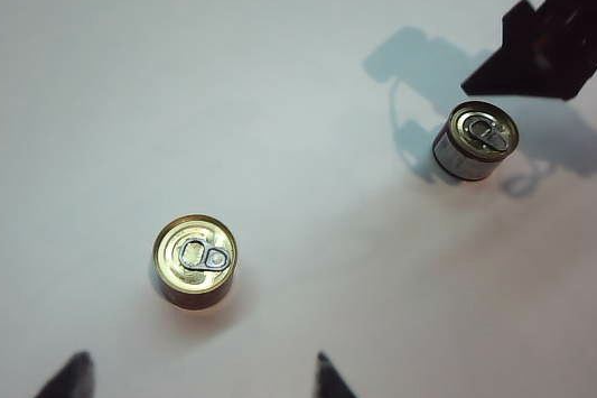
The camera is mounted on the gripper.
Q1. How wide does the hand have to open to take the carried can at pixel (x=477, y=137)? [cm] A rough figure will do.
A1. Looks like 6 centimetres.

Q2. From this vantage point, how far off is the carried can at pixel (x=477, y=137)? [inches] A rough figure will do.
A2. Depth: 16 inches.

